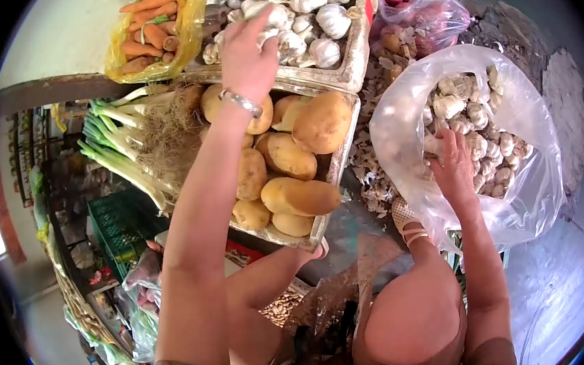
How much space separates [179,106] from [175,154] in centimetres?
10.4

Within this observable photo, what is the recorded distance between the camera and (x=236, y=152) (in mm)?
230

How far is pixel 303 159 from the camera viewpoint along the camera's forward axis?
0.358 m

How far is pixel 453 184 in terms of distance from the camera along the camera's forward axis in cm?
28.6

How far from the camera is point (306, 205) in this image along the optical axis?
334 mm

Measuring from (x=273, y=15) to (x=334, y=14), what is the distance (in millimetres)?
98

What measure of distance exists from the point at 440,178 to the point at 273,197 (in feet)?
0.997

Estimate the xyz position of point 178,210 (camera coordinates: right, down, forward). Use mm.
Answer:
(-138, 33, 229)

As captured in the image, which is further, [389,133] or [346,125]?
[389,133]

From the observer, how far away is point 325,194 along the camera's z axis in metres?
0.329

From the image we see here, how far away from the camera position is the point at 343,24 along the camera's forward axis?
26.1 centimetres

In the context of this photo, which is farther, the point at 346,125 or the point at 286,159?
the point at 286,159

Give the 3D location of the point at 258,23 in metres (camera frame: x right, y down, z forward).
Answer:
(-0.044, -0.193, 0.203)

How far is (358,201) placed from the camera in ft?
1.979

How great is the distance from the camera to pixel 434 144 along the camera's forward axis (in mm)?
333

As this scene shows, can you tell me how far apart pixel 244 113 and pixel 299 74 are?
158mm

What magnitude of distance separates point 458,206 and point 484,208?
12.0 centimetres

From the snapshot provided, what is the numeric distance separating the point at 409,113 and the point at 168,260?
0.439 metres

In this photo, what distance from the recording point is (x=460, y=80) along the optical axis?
25.0cm

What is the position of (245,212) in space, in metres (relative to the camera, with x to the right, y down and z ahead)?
(-0.093, 0.059, 0.414)
